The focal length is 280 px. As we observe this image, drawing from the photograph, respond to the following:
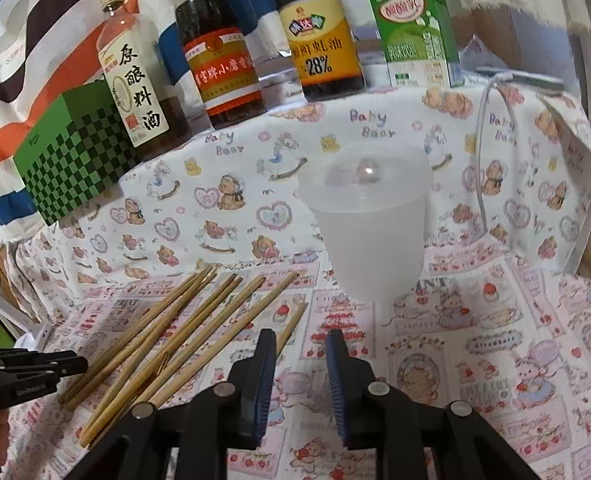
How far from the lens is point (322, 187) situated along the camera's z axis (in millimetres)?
171

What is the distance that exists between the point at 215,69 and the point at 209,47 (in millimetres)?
25

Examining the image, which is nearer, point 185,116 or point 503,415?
point 503,415

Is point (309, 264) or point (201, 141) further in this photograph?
point (309, 264)

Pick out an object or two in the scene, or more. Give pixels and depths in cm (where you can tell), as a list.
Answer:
- dark bottle (223, 57): 21.5 cm
- green carton (415, 36)

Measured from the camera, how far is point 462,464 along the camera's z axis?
0.125ft

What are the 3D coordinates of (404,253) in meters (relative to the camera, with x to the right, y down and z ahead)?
(0.077, 0.009, 0.184)

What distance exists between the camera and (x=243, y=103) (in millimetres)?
245

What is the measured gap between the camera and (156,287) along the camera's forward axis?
0.322 meters

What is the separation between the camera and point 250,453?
0.127 metres

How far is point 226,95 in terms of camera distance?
23.6 cm

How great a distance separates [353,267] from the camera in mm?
197

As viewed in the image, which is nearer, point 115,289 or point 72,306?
point 115,289

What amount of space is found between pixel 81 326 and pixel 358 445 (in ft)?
1.372

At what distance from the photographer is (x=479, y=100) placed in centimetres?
17.9

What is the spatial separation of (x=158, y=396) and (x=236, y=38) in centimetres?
33.2

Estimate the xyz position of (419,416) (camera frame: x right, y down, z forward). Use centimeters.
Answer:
(3.6, 5.0, 6.2)

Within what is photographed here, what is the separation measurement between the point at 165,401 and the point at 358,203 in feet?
0.671
